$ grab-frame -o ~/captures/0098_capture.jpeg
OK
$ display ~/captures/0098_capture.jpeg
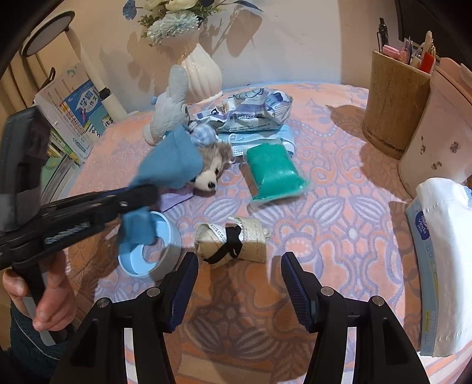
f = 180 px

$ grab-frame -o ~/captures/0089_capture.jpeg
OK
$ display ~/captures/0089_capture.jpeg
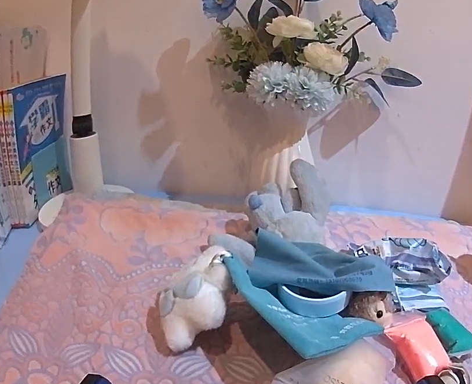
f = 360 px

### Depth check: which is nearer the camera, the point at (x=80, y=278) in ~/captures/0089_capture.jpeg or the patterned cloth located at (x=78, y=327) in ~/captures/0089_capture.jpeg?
Looking at the point at (x=80, y=278) in ~/captures/0089_capture.jpeg and the patterned cloth located at (x=78, y=327) in ~/captures/0089_capture.jpeg, the camera sits closer to the patterned cloth located at (x=78, y=327) in ~/captures/0089_capture.jpeg.

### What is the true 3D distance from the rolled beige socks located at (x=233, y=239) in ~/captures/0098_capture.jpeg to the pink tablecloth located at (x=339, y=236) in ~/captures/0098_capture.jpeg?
Between the rolled beige socks located at (x=233, y=239) in ~/captures/0098_capture.jpeg and the pink tablecloth located at (x=339, y=236) in ~/captures/0098_capture.jpeg, the distance is 3 inches.

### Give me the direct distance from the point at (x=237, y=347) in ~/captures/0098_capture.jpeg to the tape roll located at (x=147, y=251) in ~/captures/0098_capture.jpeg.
The distance from the point at (x=237, y=347) in ~/captures/0098_capture.jpeg to the tape roll located at (x=147, y=251) in ~/captures/0098_capture.jpeg is 5 inches.

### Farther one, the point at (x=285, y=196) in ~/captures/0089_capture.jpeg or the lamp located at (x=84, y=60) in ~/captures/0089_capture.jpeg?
Comparing the point at (x=285, y=196) in ~/captures/0089_capture.jpeg with the lamp located at (x=84, y=60) in ~/captures/0089_capture.jpeg, the object at greater depth is the lamp located at (x=84, y=60) in ~/captures/0089_capture.jpeg.

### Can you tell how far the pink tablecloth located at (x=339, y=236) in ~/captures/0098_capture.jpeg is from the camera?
The z-distance from the camera to the pink tablecloth located at (x=339, y=236) in ~/captures/0098_capture.jpeg is 5 inches.

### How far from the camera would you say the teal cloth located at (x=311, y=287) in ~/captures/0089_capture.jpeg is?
The distance from the camera to the teal cloth located at (x=311, y=287) in ~/captures/0089_capture.jpeg is 11 inches.

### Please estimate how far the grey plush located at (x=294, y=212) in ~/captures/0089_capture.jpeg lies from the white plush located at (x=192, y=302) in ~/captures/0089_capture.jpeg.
The distance separating the grey plush located at (x=294, y=212) in ~/captures/0089_capture.jpeg and the white plush located at (x=192, y=302) in ~/captures/0089_capture.jpeg is roughly 6 inches.

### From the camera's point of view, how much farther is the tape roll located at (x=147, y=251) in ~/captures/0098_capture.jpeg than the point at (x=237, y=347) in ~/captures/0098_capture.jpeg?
The extra depth of the tape roll located at (x=147, y=251) in ~/captures/0098_capture.jpeg over the point at (x=237, y=347) in ~/captures/0098_capture.jpeg is 2 inches.

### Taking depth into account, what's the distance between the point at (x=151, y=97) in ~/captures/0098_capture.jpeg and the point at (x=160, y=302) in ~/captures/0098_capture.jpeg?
In the real scene, the point at (x=151, y=97) in ~/captures/0098_capture.jpeg and the point at (x=160, y=302) in ~/captures/0098_capture.jpeg are separated by 22 inches, point to point.

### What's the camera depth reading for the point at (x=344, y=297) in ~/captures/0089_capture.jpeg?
In camera coordinates, the point at (x=344, y=297) in ~/captures/0089_capture.jpeg has a depth of 11 inches.

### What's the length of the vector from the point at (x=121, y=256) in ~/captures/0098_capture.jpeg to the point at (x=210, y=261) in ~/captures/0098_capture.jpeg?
As the crow flies, the point at (x=121, y=256) in ~/captures/0098_capture.jpeg to the point at (x=210, y=261) in ~/captures/0098_capture.jpeg is 4 inches.

